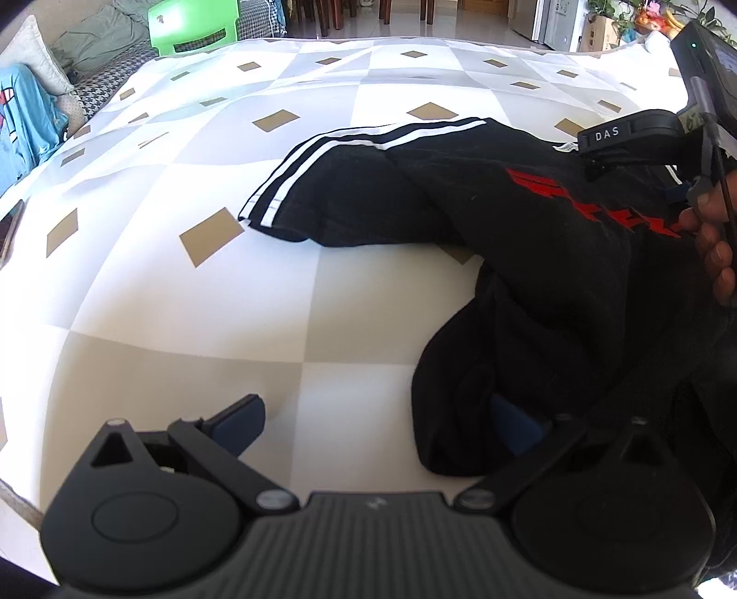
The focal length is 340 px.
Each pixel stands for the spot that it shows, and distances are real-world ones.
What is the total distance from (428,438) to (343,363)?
0.187 ft

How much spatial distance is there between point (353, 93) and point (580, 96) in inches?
16.04

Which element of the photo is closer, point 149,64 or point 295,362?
point 295,362

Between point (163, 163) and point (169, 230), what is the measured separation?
115 millimetres

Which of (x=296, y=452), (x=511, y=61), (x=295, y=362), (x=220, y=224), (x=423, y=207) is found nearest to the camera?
(x=296, y=452)

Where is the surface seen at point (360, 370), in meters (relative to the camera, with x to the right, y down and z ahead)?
(-0.007, 0.026, 0.165)

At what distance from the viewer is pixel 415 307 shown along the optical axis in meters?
0.18

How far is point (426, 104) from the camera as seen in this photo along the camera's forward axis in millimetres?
331

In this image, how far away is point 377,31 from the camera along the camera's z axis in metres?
1.82

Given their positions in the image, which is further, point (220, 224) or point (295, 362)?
point (220, 224)

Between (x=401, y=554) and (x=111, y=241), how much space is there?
0.947 ft

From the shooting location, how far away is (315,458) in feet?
0.47

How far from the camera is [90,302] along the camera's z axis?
0.18 meters

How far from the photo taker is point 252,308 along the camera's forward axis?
0.608 ft

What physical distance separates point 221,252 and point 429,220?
0.14 metres

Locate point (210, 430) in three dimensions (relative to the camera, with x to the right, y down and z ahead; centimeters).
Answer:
(-5.2, 3.6, 9.5)

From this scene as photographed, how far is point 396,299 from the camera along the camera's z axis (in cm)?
18.6

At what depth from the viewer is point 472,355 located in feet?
0.49

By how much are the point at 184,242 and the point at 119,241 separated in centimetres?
6.6

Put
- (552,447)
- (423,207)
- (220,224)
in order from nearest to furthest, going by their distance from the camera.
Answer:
(552,447) < (423,207) < (220,224)

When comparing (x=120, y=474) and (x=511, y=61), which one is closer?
(x=120, y=474)

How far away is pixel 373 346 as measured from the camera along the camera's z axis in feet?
0.56

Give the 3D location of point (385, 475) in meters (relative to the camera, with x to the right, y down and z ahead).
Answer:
(0.004, 0.069, 0.137)
